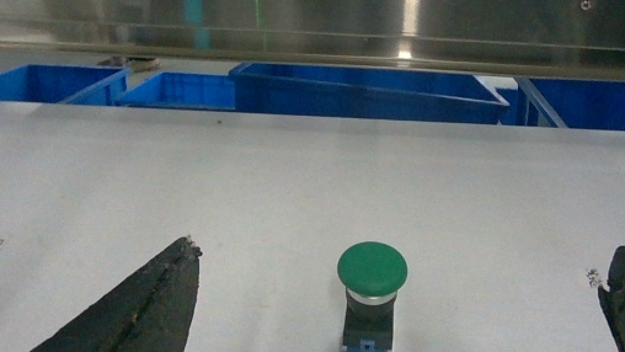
gap between jaw tips and the green button? [inches]
My estimate: 7.2 inches.

